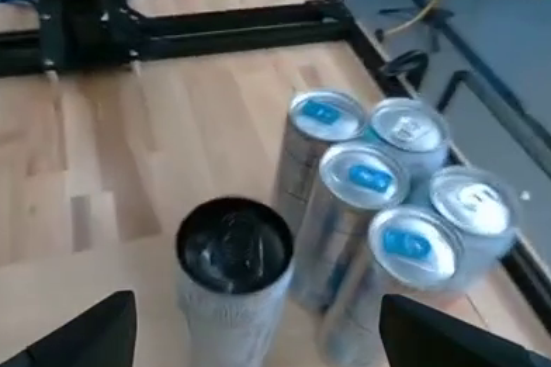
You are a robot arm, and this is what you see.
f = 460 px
Q: Break down the path from the hand to the tall dark-topped can into its three gripper-frame parts. Use inches. Leave out the unit. Use signs: + is right and down and forward.
A: (-0.3, +2.0, +3.3)
